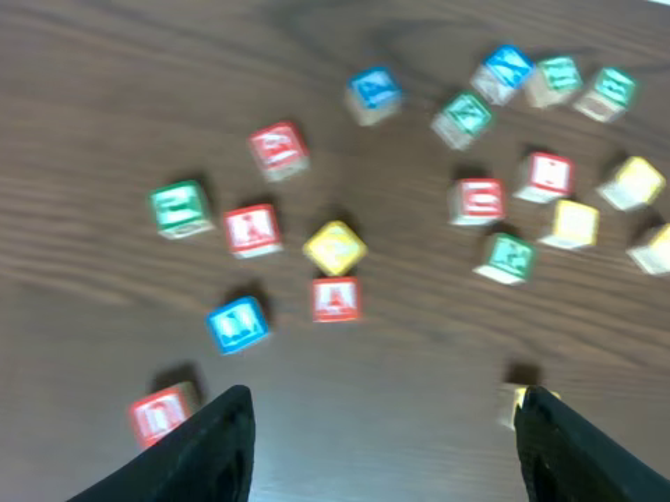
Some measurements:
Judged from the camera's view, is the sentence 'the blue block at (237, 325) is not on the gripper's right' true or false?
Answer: true
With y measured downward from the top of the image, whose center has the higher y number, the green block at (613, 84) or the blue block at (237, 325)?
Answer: the blue block
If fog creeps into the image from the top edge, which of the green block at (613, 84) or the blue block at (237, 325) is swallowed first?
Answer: the green block
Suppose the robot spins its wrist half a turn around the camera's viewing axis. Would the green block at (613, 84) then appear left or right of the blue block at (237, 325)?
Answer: left
